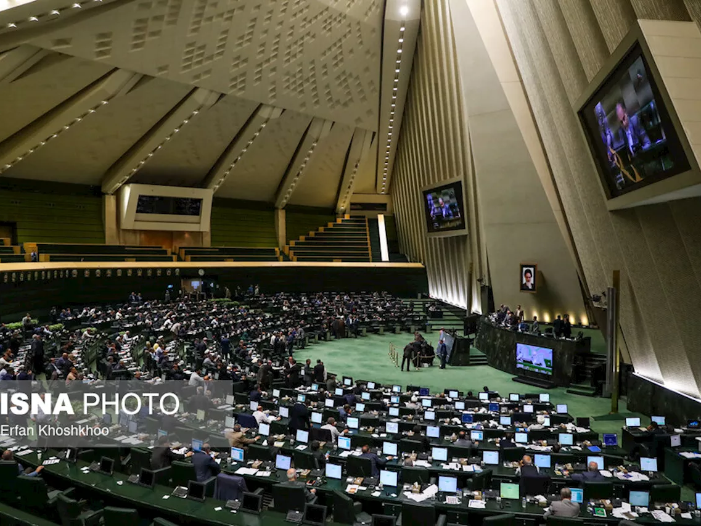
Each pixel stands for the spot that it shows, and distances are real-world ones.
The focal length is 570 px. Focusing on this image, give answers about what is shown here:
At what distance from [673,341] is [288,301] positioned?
21121 mm

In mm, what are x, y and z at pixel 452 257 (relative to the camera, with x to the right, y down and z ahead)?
(5340, -290, 29522)

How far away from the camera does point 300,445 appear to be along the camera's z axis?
30.8ft

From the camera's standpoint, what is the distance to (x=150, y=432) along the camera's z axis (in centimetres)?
936

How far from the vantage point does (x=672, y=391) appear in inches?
499

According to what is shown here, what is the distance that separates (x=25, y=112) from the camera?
77.5 ft

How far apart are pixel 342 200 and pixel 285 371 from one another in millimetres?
28838

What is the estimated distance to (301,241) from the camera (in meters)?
41.3

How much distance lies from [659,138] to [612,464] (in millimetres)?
4990

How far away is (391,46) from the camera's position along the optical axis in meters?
29.3

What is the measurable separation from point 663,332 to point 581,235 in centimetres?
397

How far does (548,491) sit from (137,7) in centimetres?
2074

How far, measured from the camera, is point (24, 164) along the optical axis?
2795 centimetres

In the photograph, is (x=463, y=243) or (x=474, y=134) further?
(x=463, y=243)

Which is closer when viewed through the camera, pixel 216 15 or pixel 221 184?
pixel 216 15

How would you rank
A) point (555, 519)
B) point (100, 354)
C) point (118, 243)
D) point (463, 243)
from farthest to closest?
point (118, 243)
point (463, 243)
point (100, 354)
point (555, 519)

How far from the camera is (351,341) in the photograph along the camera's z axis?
25.2 metres

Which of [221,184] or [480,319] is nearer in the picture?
[480,319]

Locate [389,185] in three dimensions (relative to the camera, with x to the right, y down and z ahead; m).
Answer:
(3.00, -5.95, 43.71)

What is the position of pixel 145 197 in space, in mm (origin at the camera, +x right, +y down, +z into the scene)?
(-11685, -3755, 32238)

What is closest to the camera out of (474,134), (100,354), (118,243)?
(100,354)

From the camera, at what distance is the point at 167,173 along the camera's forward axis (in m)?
33.7

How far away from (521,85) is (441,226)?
31.2 feet
